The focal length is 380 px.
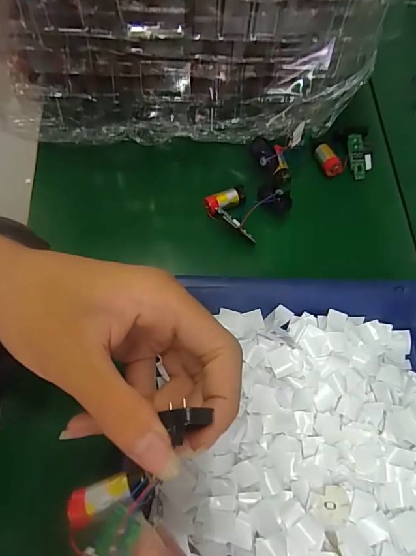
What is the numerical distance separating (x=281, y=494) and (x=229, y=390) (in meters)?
0.13

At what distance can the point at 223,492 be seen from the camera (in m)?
0.24

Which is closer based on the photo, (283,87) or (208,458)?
(208,458)

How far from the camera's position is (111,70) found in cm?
30.9

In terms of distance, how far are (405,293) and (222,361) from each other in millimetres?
194

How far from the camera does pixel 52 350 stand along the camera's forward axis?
153mm

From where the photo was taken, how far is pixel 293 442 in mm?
252

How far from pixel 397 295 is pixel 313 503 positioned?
0.16m

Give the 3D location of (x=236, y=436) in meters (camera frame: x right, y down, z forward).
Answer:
(0.019, 0.106, 0.247)

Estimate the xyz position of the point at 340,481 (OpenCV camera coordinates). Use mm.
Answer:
(87, 135, 242)

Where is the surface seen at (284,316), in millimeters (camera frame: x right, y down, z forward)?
(59, 31, 292)

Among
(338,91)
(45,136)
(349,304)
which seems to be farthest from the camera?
(45,136)

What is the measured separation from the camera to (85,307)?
0.16 meters

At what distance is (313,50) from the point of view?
295 millimetres

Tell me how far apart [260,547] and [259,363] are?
0.373 feet

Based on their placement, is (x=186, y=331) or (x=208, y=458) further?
(x=208, y=458)

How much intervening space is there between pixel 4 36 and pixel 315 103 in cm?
23.5

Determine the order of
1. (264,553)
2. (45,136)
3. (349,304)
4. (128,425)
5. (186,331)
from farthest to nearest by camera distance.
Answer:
1. (45,136)
2. (349,304)
3. (264,553)
4. (186,331)
5. (128,425)

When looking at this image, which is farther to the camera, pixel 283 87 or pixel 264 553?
pixel 283 87

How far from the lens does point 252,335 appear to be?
0.28 metres

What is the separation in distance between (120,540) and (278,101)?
1.090 feet

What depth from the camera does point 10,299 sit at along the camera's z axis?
0.16 m

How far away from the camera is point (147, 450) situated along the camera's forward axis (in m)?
0.14
